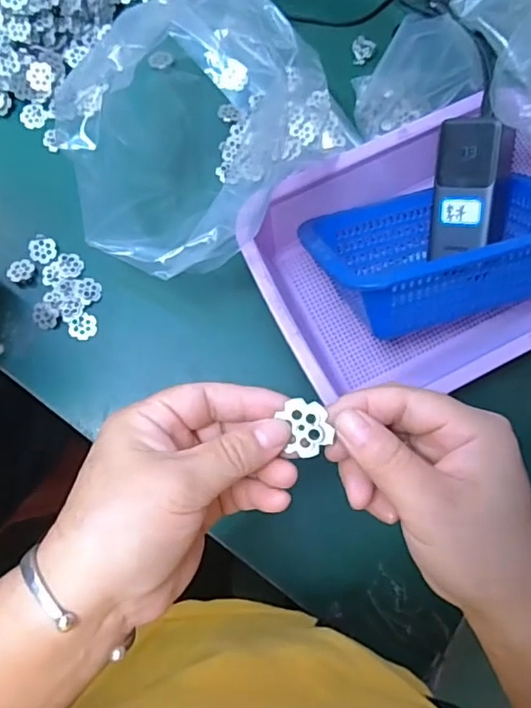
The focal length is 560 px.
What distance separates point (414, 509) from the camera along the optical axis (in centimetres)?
22.5

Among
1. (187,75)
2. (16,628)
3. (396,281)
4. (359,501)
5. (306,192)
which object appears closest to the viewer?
(16,628)

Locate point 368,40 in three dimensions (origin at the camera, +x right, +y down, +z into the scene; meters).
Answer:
(0.109, -0.333, 0.589)

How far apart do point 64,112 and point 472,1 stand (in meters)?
0.39

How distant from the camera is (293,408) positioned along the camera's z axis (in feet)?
0.81

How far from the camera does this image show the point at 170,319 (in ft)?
1.74

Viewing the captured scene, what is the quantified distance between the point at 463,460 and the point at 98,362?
1.250ft

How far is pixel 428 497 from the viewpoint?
0.732ft

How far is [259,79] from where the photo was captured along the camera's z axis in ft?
1.89

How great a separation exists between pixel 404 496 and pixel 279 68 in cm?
50.1

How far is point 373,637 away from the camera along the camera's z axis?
1.562 ft

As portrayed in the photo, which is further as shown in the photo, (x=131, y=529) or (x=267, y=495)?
(x=267, y=495)

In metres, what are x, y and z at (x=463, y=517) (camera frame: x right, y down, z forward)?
(0.079, 0.065, 0.221)

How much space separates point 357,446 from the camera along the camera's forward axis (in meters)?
0.24

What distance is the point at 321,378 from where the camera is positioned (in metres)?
0.44

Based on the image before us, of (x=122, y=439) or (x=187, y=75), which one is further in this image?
(x=187, y=75)

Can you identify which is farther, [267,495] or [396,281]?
[396,281]

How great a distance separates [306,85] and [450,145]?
18.2cm

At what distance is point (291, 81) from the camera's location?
1.889ft

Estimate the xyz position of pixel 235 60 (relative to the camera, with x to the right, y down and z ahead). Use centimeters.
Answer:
(-3.1, -30.3, 57.6)

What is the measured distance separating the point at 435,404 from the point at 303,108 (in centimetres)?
43.1

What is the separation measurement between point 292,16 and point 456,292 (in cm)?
37.6

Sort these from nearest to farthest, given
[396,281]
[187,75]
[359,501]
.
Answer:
1. [359,501]
2. [396,281]
3. [187,75]
